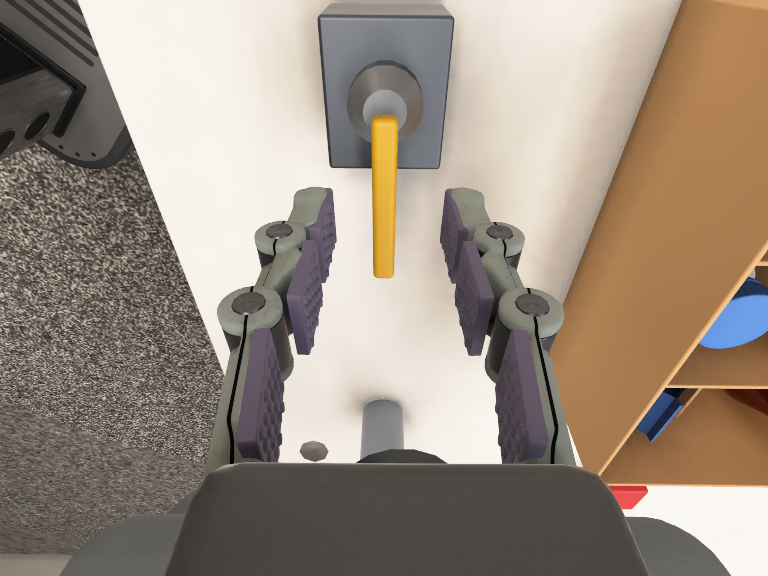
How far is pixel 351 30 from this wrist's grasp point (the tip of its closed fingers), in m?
0.11

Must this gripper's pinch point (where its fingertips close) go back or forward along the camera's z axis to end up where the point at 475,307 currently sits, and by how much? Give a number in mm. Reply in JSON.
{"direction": "back", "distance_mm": 34}

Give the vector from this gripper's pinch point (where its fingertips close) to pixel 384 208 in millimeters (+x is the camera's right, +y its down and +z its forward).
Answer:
(-1, -24, 67)

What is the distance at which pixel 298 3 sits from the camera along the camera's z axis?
0.691 feet

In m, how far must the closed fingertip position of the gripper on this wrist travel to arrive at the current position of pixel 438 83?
0.10

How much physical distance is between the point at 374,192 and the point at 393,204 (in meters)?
0.01

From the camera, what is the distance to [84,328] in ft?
4.90

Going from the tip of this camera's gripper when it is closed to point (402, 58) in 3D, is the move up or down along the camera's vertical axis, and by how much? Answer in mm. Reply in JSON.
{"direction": "up", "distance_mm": 89}

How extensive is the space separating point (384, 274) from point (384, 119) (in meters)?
0.09

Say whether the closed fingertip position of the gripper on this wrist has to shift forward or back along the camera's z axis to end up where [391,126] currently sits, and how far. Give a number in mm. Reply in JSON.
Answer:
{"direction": "forward", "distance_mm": 41}

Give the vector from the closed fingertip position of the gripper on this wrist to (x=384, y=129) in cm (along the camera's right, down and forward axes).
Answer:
(-0.1, -5.4, 4.1)

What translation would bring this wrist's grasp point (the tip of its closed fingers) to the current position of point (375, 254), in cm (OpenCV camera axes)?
(-0.6, -0.3, 8.5)

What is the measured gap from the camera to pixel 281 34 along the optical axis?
0.720 ft

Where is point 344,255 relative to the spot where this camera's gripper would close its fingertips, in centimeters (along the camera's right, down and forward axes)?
(-3.2, -0.9, 17.4)

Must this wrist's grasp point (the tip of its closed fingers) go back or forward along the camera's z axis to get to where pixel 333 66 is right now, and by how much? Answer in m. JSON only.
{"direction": "forward", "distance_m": 0.050}

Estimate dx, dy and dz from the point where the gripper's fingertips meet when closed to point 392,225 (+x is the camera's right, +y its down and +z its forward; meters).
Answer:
(0.003, -0.017, 0.073)

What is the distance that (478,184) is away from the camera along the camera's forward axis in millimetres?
274

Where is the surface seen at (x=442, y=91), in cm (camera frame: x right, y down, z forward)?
(2.8, -9.4, 19.5)

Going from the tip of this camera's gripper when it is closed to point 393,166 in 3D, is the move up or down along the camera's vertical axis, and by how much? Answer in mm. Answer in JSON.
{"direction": "up", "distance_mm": 41}
